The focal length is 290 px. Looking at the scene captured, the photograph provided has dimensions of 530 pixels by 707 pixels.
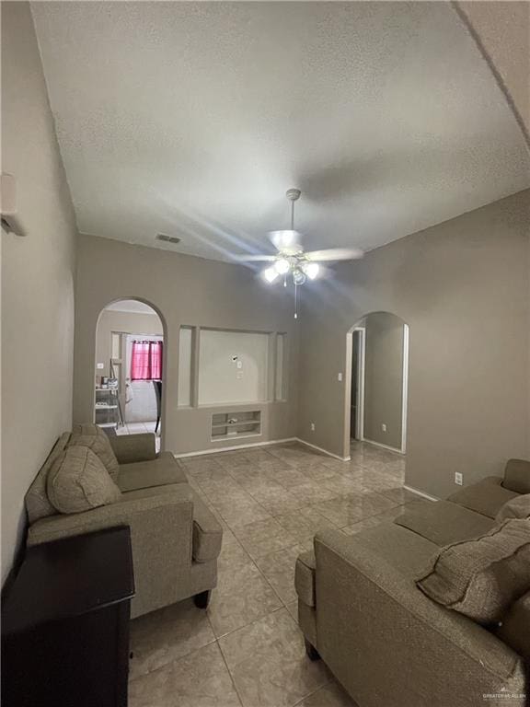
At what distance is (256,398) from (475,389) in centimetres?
330

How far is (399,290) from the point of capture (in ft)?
11.7

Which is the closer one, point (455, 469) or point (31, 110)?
point (31, 110)

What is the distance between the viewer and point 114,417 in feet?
20.1

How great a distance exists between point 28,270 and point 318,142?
76.5 inches

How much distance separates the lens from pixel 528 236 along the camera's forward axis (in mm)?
2500

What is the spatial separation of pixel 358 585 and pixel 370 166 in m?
2.65

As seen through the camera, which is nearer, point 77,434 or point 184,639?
point 184,639

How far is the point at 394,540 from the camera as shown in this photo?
67.8 inches

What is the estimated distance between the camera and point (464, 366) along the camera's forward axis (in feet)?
9.68

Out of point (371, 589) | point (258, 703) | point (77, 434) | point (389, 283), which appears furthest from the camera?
point (389, 283)

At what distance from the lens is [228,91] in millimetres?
1638

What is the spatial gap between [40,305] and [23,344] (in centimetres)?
44

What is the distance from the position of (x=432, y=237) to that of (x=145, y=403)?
23.4 ft

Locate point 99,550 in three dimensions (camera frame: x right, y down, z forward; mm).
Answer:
(-722, 863, 1264)

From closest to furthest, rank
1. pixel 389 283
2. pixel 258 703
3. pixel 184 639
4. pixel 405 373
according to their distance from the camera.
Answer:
pixel 258 703 → pixel 184 639 → pixel 389 283 → pixel 405 373

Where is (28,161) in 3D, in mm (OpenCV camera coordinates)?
(-1062, -863, 1301)

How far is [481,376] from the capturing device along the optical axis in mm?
2811

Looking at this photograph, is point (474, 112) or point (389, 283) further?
point (389, 283)

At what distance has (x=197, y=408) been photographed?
448cm

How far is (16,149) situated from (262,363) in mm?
4383

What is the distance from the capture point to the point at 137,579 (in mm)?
1515

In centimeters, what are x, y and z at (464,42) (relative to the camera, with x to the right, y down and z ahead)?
(93, -145, 135)
